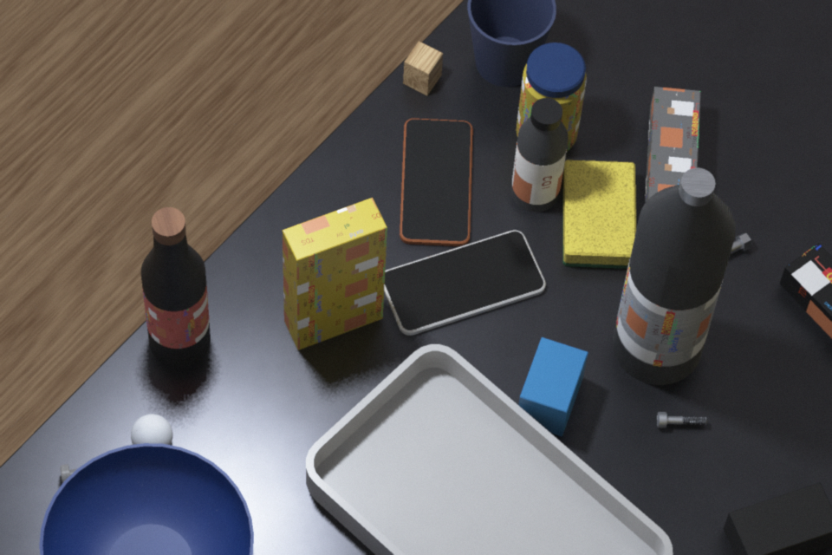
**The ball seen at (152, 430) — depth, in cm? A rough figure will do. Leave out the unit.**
246

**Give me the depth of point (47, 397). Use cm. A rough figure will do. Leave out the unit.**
341

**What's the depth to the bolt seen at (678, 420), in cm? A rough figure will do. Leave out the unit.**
252

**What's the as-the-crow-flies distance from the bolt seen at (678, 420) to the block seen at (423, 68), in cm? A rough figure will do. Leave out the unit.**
45

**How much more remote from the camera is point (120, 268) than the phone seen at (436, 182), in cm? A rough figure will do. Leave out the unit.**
87

